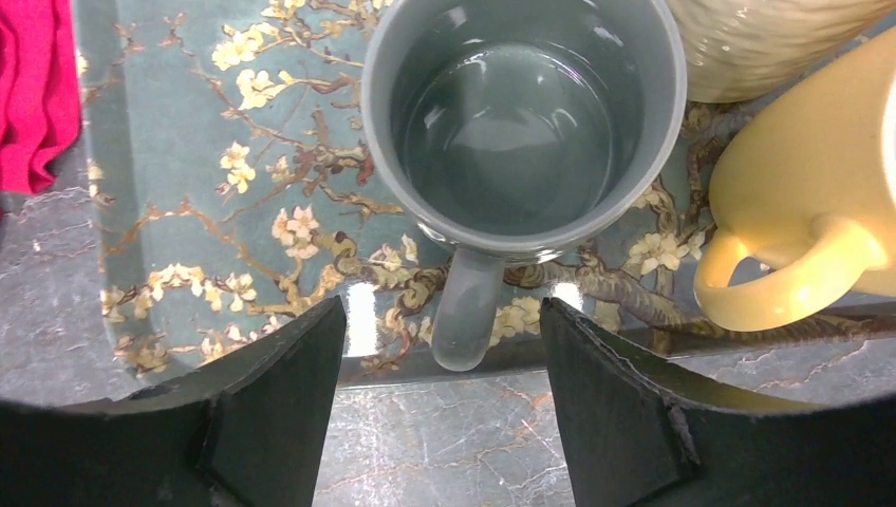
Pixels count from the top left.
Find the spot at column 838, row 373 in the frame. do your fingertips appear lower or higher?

higher

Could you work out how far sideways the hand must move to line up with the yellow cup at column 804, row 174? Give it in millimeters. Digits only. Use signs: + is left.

-102

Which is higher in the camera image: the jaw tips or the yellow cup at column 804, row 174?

the yellow cup at column 804, row 174

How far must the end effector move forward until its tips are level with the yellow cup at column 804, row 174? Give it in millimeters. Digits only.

16

